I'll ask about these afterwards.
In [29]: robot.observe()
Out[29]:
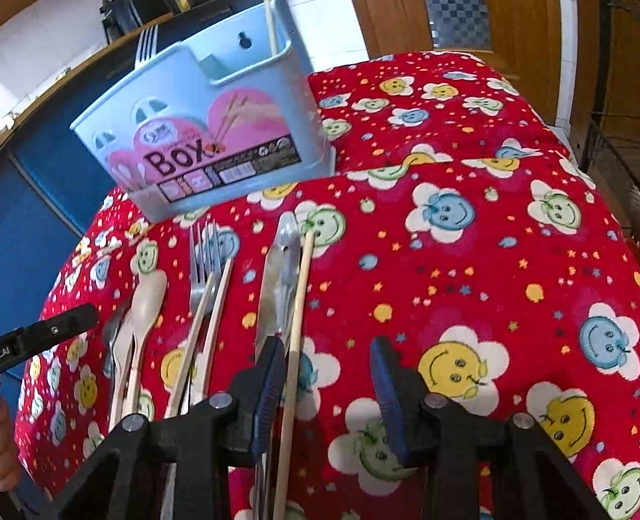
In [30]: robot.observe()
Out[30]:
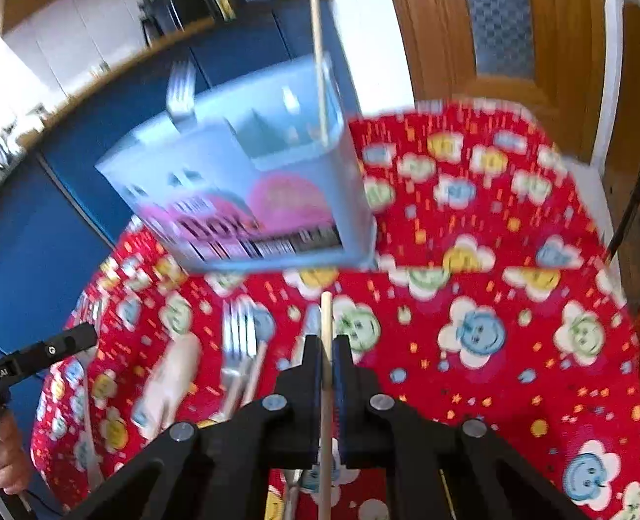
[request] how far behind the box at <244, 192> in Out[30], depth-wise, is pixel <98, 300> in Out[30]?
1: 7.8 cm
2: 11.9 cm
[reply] 2: 11.9 cm
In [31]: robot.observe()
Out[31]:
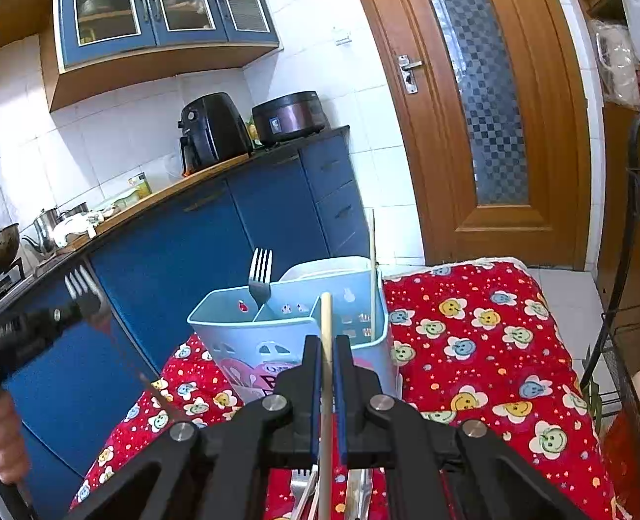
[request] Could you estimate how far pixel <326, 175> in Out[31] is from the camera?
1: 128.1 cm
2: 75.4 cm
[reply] 1: 128.1 cm
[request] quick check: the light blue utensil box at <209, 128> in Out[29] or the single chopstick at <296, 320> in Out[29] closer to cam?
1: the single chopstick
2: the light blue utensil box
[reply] 1: the single chopstick
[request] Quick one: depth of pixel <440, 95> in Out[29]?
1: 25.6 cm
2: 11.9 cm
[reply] 1: 25.6 cm
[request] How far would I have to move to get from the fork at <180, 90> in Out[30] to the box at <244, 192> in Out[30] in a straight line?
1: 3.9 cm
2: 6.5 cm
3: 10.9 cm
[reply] 3: 10.9 cm
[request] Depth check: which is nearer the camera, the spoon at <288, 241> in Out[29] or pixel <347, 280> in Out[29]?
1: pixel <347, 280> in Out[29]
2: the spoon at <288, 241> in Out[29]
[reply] 1: pixel <347, 280> in Out[29]
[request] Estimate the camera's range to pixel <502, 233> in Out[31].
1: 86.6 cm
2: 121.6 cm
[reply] 2: 121.6 cm
